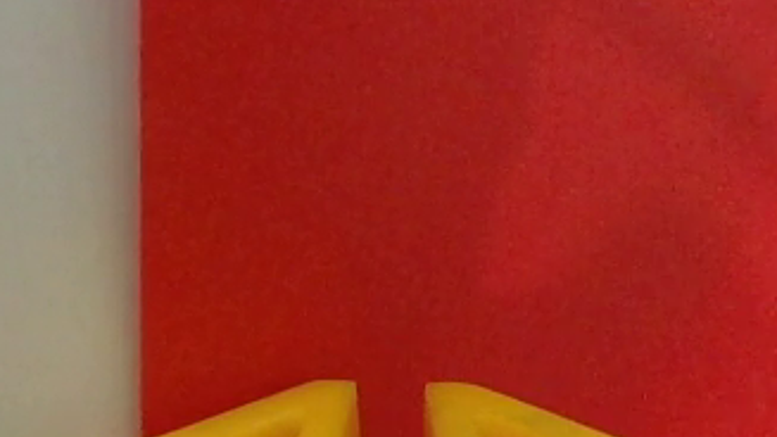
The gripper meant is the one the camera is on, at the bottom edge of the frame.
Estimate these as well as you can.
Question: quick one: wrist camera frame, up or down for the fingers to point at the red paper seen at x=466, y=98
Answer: The gripper should go up.

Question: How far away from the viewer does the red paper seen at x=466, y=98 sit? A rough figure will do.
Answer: 0.10 m.

